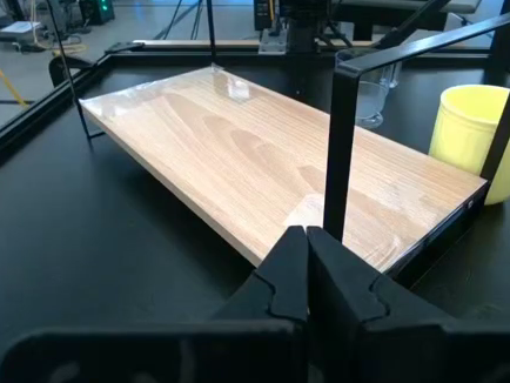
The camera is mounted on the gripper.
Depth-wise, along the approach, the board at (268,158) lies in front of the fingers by 24cm.
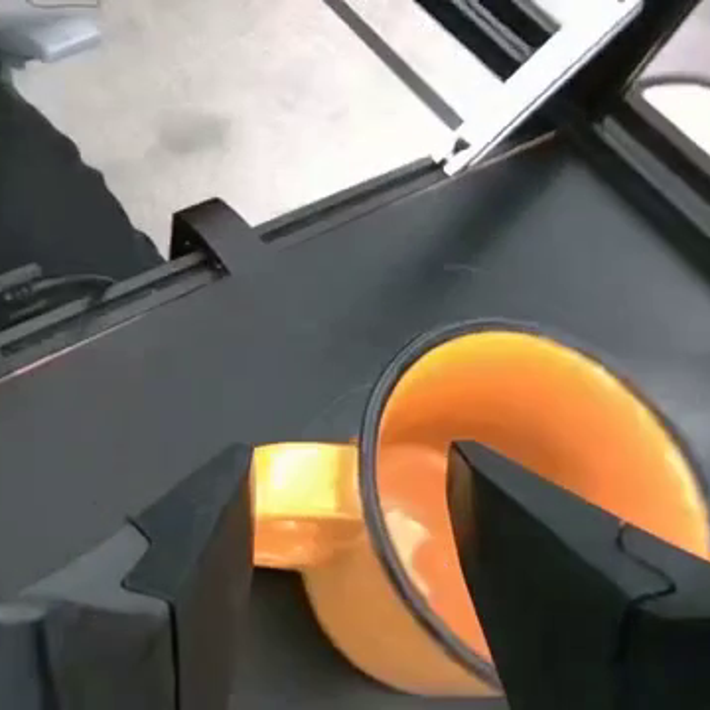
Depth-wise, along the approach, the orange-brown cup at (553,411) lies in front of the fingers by 9cm.
